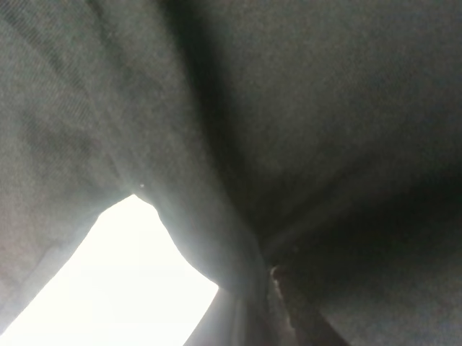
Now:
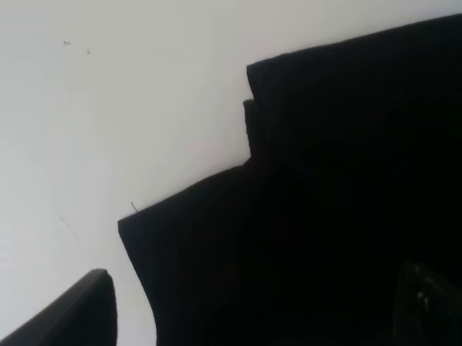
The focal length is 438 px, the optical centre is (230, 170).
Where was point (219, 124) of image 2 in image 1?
out of view
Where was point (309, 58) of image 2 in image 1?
out of view
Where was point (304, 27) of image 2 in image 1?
out of view
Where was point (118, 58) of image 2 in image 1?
out of view
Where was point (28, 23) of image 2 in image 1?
out of view
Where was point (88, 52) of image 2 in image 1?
out of view
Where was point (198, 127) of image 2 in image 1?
out of view
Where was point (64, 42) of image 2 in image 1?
out of view
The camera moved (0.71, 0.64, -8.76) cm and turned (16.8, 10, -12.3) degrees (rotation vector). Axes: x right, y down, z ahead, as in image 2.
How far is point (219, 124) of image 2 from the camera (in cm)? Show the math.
Same point in image 1: out of view, so can't triangulate
Estimated depth: about 19.9 cm
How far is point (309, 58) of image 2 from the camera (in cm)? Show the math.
Same point in image 1: out of view, so can't triangulate
Estimated depth: about 19.3 cm
